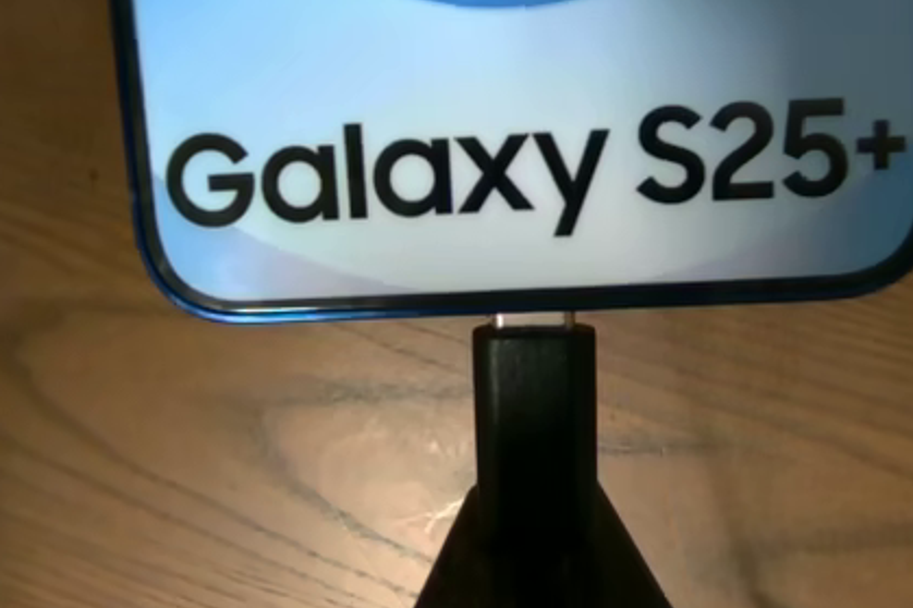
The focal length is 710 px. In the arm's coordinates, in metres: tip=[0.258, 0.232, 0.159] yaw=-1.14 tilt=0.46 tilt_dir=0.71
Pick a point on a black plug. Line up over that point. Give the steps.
Black plug: at (537, 391)
Going straight down, the gripper lands at: (582, 391)
Gap right in the image: about 0.006 m, after correcting for the viewing angle (in raw pixels, the point is left of the landing spot)
Gap up in the image: about 0.025 m
Image right, in the arm's axes = (cos(yaw), sin(yaw)) = (cos(-1.14), sin(-1.14)) = (0.418, -0.909)
Image up, in the arm's axes = (-sin(yaw), cos(yaw)) = (0.909, 0.418)
Move = gap right * image right + gap up * image up = 0.006 * (0.418, -0.909) + 0.025 * (0.909, 0.418) = (0.025, 0.005) m
Target = tip + move = (0.258, 0.232) + (0.025, 0.005) = (0.283, 0.237) m
Length of the move = sqrt(0.025^2 + 0.005^2) = 0.025 m
Already lined up (within 0.02 m)? 0.025 >= 0.02, so no
